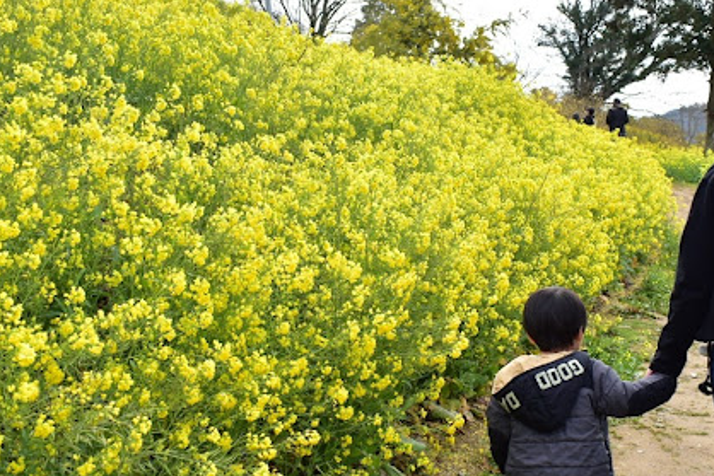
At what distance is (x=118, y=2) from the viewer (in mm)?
7114

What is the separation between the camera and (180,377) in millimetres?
2985

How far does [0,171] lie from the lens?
329 cm

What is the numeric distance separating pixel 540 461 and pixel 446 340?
1260 mm

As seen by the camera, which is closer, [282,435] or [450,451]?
[282,435]

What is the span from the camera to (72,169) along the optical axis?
3617 millimetres

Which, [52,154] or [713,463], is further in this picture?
[713,463]

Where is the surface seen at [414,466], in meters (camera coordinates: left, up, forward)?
(-0.29, -1.14, 4.46)

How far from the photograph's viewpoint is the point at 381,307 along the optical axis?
436 centimetres

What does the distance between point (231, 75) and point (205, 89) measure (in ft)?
1.49

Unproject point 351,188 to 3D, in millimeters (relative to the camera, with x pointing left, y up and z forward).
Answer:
(30, 264, 4828)

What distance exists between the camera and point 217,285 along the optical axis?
11.7ft

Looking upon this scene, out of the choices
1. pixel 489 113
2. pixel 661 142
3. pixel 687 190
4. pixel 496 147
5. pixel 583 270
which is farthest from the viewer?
pixel 661 142

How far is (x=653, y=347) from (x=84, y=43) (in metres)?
5.02

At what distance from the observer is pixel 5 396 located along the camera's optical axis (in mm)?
2600

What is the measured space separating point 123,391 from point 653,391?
1776 mm

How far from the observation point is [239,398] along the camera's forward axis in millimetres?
3331

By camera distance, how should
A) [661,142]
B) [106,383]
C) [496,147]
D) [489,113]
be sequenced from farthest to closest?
1. [661,142]
2. [489,113]
3. [496,147]
4. [106,383]

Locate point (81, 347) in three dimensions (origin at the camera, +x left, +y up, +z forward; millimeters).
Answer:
(792, -316, 2625)

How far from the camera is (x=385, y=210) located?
4.98 meters

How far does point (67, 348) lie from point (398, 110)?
5816mm

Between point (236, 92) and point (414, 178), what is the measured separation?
1474 mm
